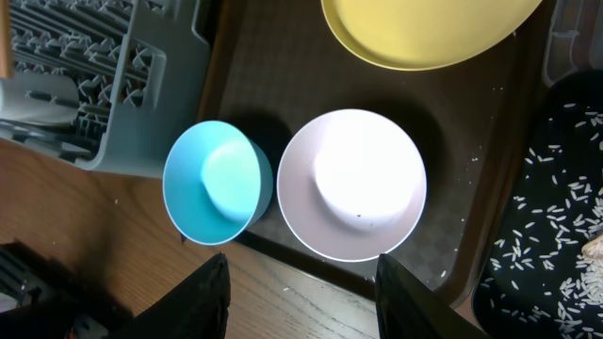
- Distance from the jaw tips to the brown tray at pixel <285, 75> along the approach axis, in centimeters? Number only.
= 26.0
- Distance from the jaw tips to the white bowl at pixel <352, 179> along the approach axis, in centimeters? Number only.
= 18.0
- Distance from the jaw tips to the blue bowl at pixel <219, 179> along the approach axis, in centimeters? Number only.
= 23.7
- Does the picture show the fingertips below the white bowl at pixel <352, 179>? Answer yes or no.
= yes
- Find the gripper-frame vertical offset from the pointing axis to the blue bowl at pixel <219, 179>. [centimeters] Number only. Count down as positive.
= 8.4
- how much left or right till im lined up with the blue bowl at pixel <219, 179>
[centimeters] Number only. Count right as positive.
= -9.2
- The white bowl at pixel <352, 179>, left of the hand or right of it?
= right
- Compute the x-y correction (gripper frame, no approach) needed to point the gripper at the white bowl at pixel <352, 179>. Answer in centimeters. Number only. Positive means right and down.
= [4.8, 5.5]
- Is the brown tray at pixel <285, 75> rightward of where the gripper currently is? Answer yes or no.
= no
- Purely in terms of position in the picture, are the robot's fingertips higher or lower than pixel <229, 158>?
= lower
